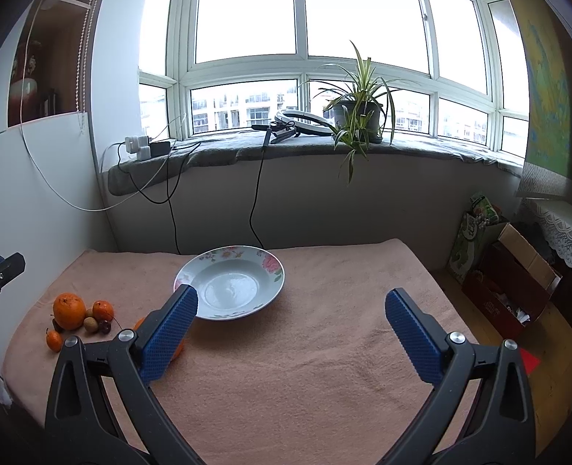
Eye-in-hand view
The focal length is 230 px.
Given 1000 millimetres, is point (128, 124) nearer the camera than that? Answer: Yep.
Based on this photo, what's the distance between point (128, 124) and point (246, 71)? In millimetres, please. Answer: Approximately 715 millimetres.
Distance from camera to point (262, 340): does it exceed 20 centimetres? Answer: Yep.
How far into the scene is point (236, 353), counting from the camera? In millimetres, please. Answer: Approximately 254 millimetres.
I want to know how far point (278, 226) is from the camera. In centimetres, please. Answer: Approximately 58.8 centimetres.
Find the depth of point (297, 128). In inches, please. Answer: Approximately 27.8 inches.
